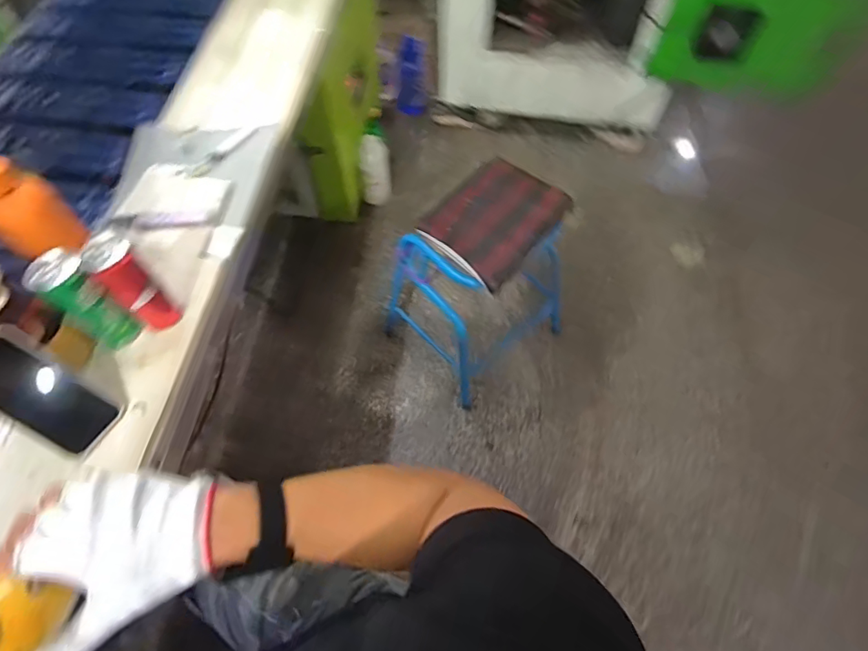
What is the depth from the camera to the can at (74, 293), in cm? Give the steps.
Edge pixels: (34, 260), (136, 338)
Physical size across the view ~ 16.6 cm
Apparent size = sqrt((136 - 34)**2 + (338 - 260)**2) = 128 px
Focal length ~ 510 px
Distance from the camera = focal length * physical size / apparent size = 510 * 16.6 / 128 = 66.1 cm
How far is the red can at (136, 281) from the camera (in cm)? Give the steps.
Edge pixels: (91, 237), (170, 328)
Physical size across the view ~ 16.0 cm
Apparent size = sqrt((170 - 91)**2 + (328 - 237)**2) = 121 px
Distance from the camera = focal length * physical size / apparent size = 510 * 16.0 / 121 = 67.4 cm
